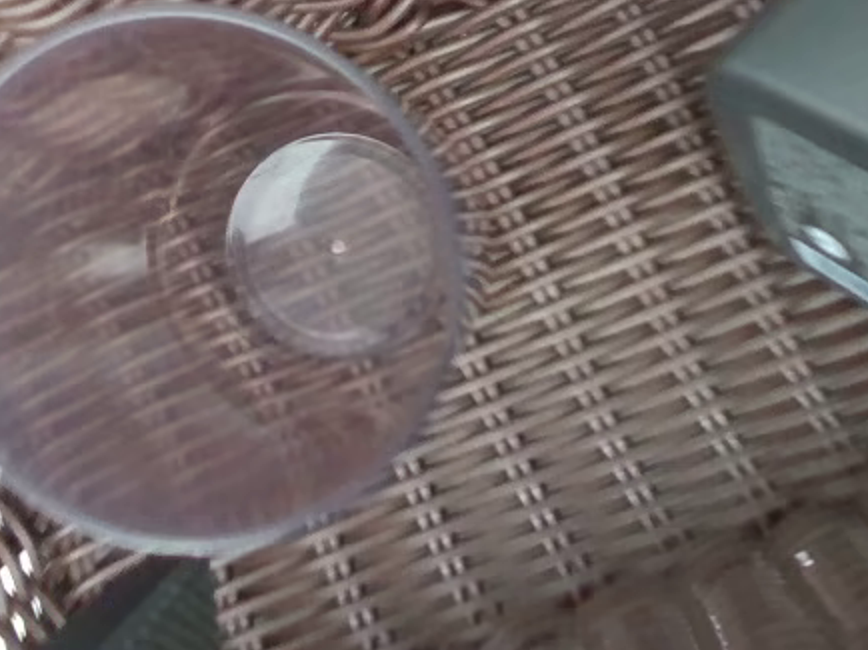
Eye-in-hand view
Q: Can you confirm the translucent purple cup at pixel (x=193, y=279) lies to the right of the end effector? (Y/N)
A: N
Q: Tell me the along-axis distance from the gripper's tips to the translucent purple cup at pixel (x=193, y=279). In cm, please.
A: roughly 12.4 cm
